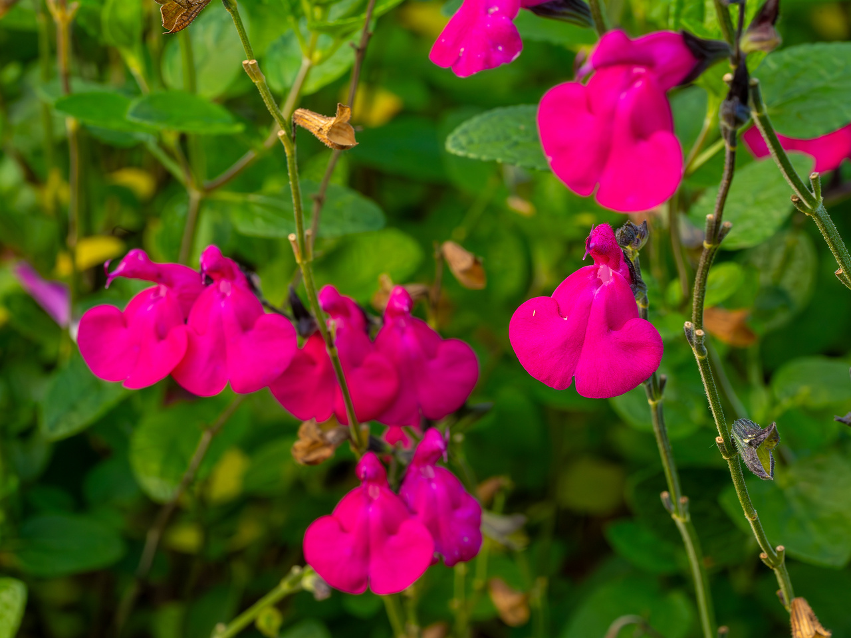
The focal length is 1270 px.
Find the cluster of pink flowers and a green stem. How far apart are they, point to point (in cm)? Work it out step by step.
Cluster of pink flowers: at (271, 351), depth ≈ 20.1 cm
Green stem: at (713, 389), depth ≈ 17.5 cm
Difference in the image plane ≈ 6.4 cm
Depth difference = 20.1 - 17.5 = 2.6 cm
Total distance = √(difference in the image plane² + depth difference²) = √(6.4² + 2.6²) = 6.9 cm
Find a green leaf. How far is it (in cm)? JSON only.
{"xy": [282, 218], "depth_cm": 26.1}
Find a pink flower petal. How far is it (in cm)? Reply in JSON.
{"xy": [588, 330], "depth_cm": 17.7}
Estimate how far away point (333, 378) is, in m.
0.21
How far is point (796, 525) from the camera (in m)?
0.26
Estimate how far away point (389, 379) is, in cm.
20.7
